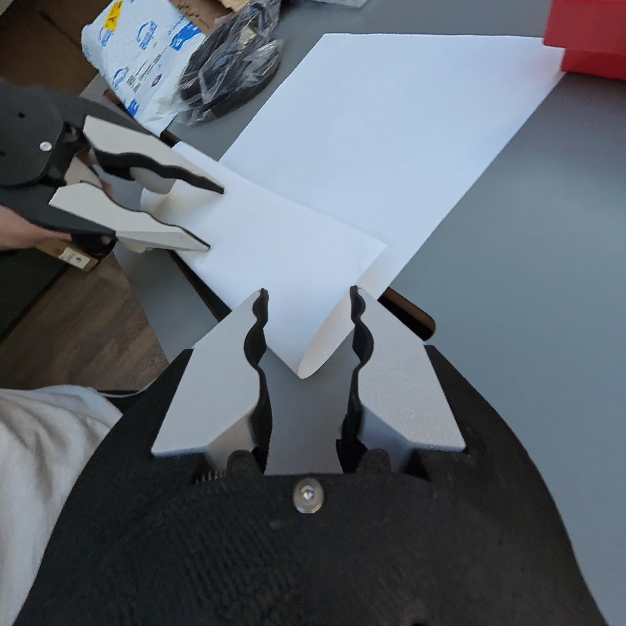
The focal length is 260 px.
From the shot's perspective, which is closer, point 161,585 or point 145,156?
point 161,585

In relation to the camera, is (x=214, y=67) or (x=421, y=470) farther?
(x=214, y=67)

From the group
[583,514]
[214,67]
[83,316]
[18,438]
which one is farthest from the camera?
[83,316]

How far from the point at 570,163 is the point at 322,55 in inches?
11.89

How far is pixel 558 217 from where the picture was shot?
0.523 ft

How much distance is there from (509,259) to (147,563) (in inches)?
8.05

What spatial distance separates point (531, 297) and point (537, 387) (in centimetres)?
5.1

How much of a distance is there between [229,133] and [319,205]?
204 mm

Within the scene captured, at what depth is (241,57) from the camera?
30.9cm

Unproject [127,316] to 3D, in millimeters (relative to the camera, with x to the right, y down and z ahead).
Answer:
(-1229, 25, 1742)

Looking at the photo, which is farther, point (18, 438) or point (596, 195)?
point (18, 438)

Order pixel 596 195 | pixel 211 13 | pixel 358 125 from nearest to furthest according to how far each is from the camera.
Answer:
pixel 596 195 < pixel 358 125 < pixel 211 13

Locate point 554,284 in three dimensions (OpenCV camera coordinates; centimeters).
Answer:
(13.7, -1.6, 14.9)

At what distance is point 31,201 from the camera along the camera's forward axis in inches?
6.79

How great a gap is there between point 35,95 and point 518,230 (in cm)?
33.3

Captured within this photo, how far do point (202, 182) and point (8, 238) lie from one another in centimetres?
16.1

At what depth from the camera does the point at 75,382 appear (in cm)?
173.0

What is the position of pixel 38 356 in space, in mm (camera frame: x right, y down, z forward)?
(-2122, 334, 2029)

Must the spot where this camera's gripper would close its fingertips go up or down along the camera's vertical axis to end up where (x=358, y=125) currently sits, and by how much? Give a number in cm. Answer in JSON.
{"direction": "up", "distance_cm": 16.8}

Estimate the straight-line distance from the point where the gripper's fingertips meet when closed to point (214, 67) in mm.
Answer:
336

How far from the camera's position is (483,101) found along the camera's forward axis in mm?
207

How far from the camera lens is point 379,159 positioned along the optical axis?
229 mm

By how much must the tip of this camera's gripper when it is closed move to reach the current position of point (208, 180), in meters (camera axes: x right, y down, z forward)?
(-0.090, -0.104, 0.078)

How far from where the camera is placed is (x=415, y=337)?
0.097m

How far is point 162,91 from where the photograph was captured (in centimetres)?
40.6

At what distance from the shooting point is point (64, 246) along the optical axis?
1951 millimetres

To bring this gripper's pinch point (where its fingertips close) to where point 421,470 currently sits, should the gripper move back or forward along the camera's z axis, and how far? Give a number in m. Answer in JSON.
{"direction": "back", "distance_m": 0.094}
